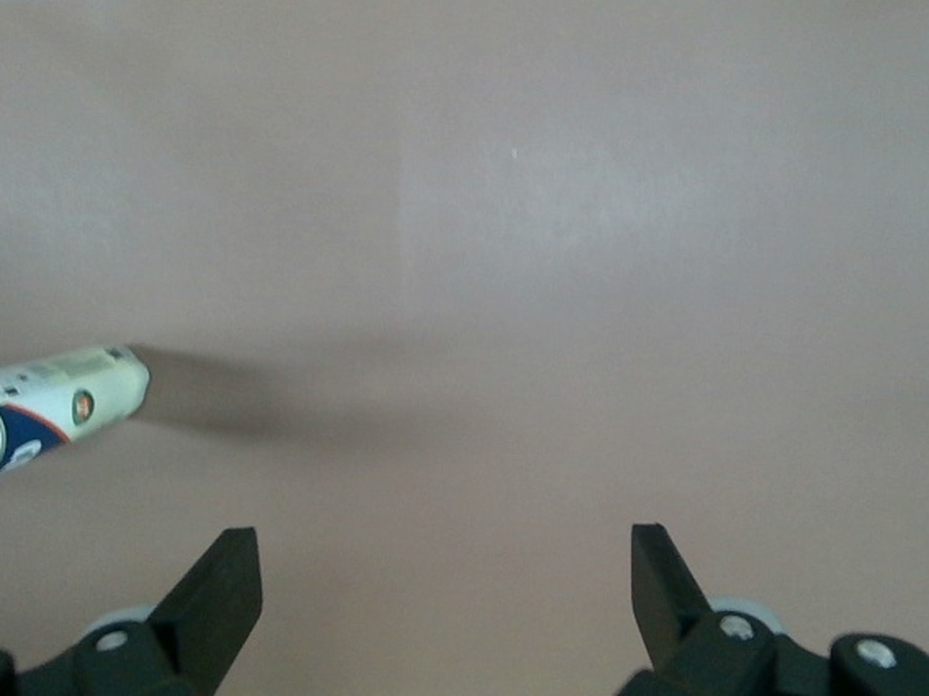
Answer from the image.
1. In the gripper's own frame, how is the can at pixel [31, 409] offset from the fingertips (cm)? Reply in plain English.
The fingertips will meet the can at pixel [31, 409] after a gripper-frame move of 31.4 centimetres left, 4.7 centimetres down and 28.5 centimetres forward.
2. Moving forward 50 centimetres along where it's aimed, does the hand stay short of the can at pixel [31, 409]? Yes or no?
No.
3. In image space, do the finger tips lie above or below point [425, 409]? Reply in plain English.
In the image, the finger tips are below point [425, 409].
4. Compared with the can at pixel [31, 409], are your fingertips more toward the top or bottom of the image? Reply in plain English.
The fingertips are closer to the bottom edge than the can at pixel [31, 409].
